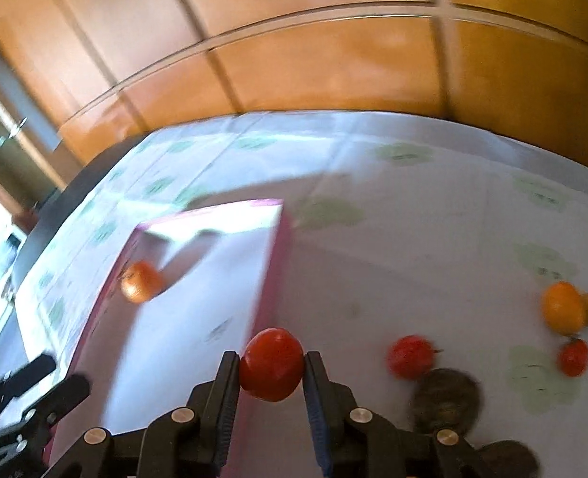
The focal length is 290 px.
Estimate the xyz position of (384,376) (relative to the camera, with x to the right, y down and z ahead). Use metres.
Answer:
(0.059, 0.084, 0.164)

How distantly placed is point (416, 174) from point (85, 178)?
0.816 m

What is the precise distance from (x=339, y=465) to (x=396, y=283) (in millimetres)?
161

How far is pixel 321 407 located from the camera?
0.078 m

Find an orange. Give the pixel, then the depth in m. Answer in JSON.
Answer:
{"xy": [140, 282], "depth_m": 0.238}

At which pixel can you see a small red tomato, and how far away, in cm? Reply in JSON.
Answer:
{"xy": [271, 364], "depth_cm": 10.1}

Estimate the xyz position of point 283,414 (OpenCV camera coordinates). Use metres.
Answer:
(-0.005, 0.111, 0.162)

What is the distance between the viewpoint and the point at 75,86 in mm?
667

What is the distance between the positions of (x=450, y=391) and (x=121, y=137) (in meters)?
1.037

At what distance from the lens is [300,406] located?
16.3cm

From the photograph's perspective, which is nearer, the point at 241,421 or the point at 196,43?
the point at 241,421

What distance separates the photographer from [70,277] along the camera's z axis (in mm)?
355

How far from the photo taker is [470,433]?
12.4 cm

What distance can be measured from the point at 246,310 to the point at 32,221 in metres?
2.449

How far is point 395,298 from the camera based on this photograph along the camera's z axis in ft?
0.646

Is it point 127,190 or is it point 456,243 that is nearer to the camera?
point 456,243

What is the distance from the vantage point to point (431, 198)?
24.8cm

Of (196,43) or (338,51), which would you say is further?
(196,43)

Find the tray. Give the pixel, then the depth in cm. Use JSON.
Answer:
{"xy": [272, 283], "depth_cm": 21.6}

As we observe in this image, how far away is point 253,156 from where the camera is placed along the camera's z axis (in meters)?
0.373
